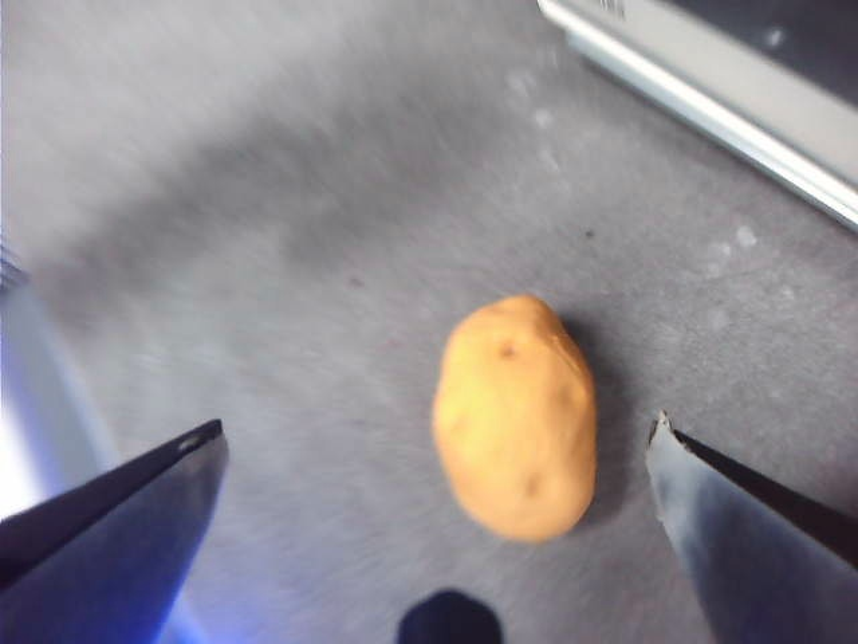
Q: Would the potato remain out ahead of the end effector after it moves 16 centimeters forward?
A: No.
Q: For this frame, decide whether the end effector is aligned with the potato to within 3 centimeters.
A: No.
